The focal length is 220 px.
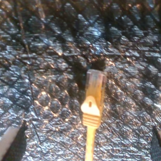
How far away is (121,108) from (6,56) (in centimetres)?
8.2

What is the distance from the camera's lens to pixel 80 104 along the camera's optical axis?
0.150m

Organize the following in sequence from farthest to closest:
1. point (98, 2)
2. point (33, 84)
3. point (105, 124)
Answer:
point (105, 124)
point (33, 84)
point (98, 2)

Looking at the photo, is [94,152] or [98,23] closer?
[98,23]

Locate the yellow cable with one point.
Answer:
(90, 150)

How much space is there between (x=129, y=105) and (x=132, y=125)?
0.018 meters

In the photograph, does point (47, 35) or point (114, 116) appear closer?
point (47, 35)

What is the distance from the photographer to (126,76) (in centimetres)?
14.1

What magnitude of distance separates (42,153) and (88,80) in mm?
71

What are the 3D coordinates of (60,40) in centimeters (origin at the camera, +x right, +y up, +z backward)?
(-1.1, 2.3, -12.6)

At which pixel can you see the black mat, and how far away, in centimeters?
(26, 63), 13.2 centimeters

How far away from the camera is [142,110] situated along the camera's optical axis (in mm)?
156

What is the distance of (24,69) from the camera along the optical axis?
13.4 cm

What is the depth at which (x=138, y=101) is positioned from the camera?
0.152 metres

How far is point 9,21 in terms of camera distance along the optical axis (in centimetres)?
11.9

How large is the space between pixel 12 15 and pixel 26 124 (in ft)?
0.242

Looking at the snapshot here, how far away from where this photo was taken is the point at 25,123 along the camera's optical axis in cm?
15.4

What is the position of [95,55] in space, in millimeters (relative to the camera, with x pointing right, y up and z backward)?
(9, 15, -132)

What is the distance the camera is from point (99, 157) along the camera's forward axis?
0.175 m
